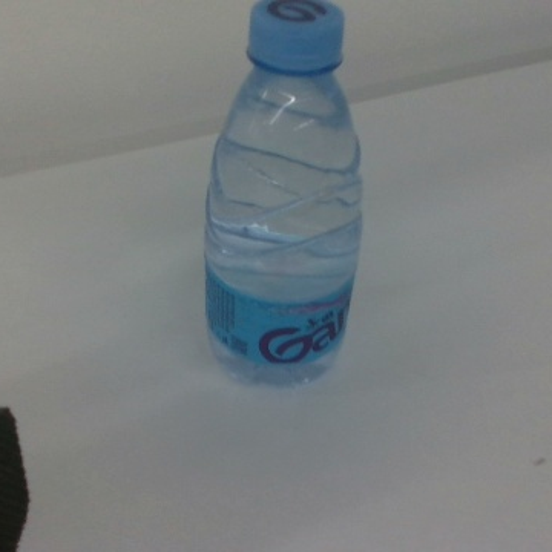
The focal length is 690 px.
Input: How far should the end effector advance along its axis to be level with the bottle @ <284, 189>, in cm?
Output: 15.3 centimetres.
